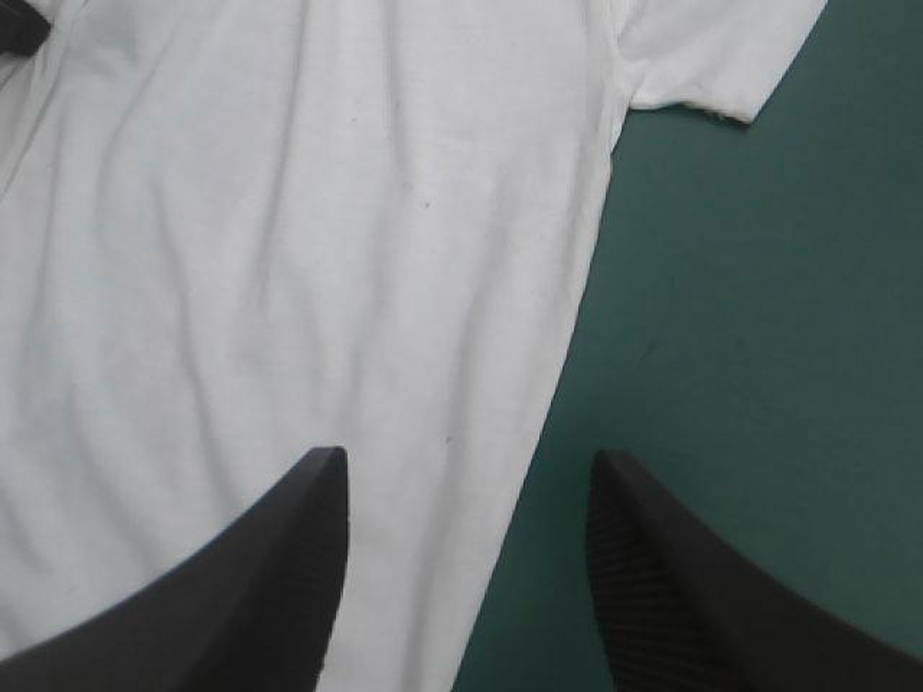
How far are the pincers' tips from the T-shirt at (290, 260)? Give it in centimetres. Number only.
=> 24.0
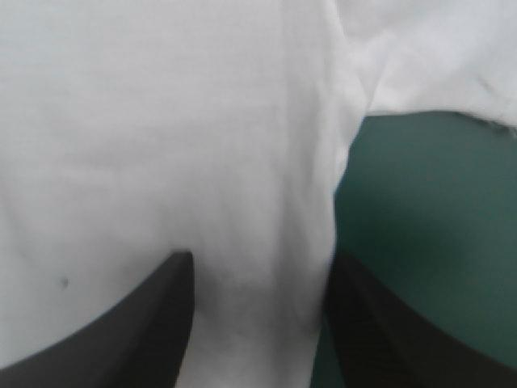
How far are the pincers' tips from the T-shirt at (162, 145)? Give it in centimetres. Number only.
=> 5.2
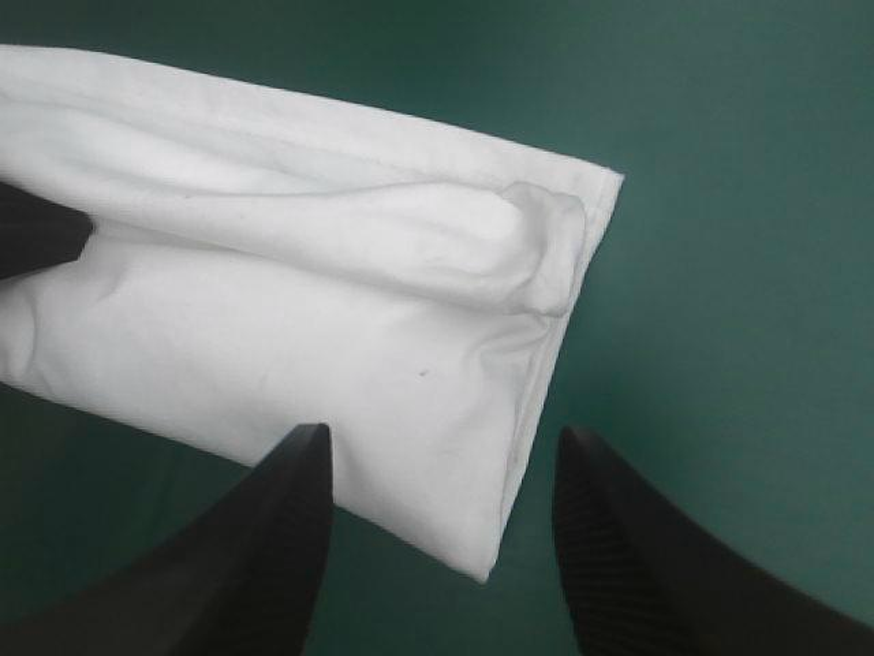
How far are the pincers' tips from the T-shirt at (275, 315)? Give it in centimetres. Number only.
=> 14.4
